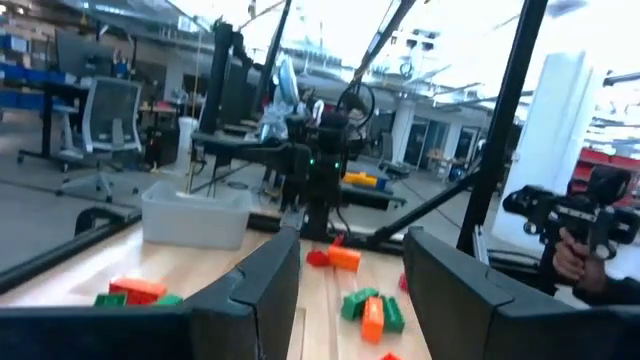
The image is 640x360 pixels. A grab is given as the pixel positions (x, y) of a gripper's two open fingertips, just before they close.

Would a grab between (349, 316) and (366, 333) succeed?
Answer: No

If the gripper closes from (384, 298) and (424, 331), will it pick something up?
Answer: No

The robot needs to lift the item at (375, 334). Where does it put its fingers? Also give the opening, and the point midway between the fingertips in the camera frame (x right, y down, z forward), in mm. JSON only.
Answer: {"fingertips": [[339, 306], [378, 345]], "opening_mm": 88, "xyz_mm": [48, 196, 448]}

